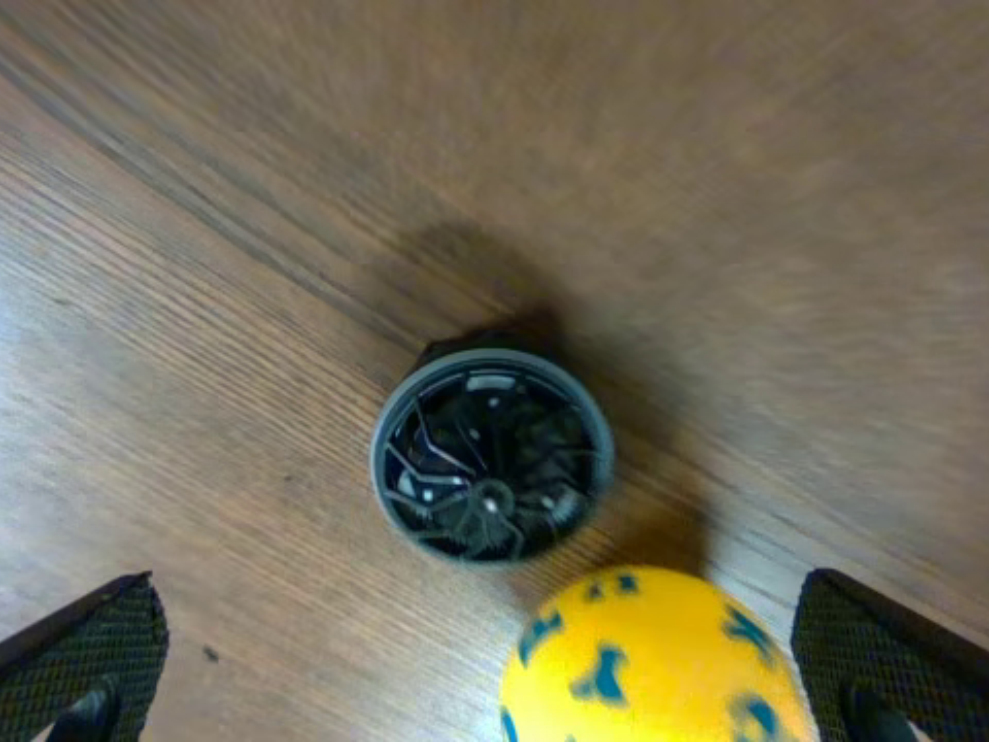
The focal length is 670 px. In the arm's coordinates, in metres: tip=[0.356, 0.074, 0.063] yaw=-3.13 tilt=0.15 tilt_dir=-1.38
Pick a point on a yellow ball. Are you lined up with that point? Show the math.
Yellow ball: pixel (650, 662)
Spot straight below the gripper: (486, 470)
Error right in the image ≈ 0.033 m
Error up in the image ≈ -0.033 m
Image right, in the arm's axes = (cos(yaw), sin(yaw)) = (cos(-3.13), sin(-3.13)) = (-1.000, -0.012)
Image up, in the arm's axes = (-sin(yaw), cos(yaw)) = (0.012, -1.000)
Move = error right · image right + error up · image up = 0.033 · (-1.000, -0.012) + (-0.033) · (0.012, -1.000) = (-0.033, 0.033) m
Target = tip + move = (0.356, 0.074) + (-0.033, 0.033) = (0.323, 0.107) m
Length of the move = √((-0.033)² + 0.033²) = 0.047 m
Lined up (within 0.02 m)? 0.047 ≥ 0.02, so no
